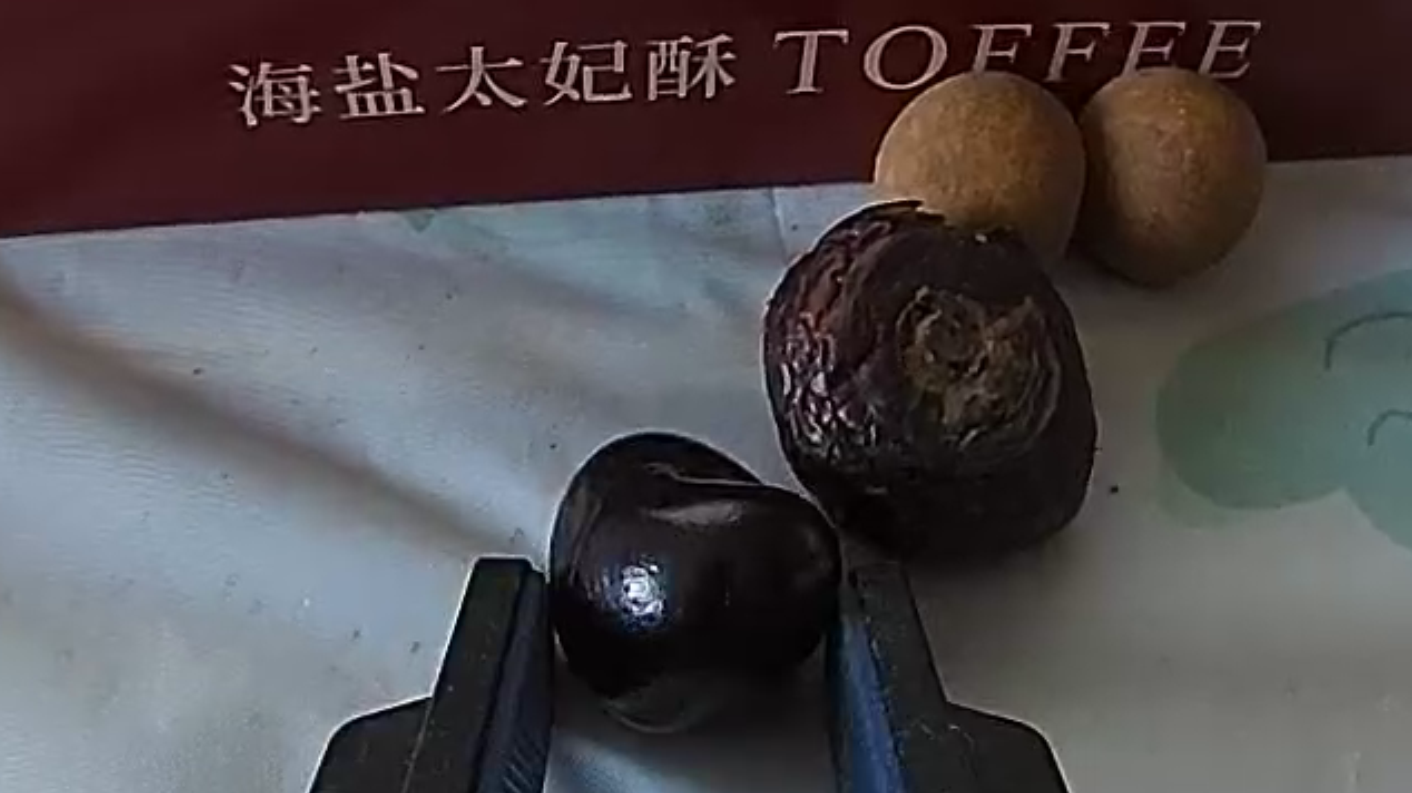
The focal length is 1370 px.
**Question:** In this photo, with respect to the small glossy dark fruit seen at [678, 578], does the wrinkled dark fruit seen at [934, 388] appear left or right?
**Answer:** right

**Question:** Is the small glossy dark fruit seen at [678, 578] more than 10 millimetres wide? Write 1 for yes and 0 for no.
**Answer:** 1

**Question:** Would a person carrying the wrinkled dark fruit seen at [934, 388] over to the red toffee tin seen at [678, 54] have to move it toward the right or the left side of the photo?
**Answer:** left

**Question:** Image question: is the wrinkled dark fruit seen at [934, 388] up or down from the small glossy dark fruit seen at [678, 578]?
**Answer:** up

